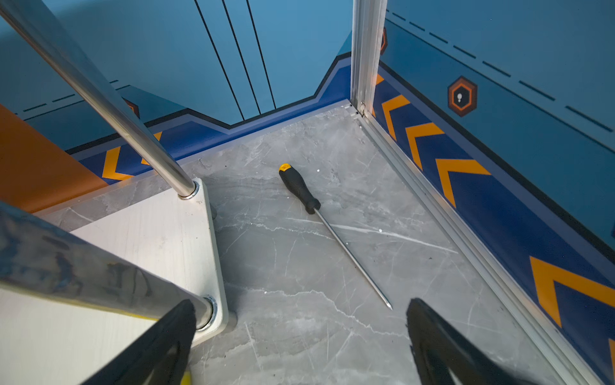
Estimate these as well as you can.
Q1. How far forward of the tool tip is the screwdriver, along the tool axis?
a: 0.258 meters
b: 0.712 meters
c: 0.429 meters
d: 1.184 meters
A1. a

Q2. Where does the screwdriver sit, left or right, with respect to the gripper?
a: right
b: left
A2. b

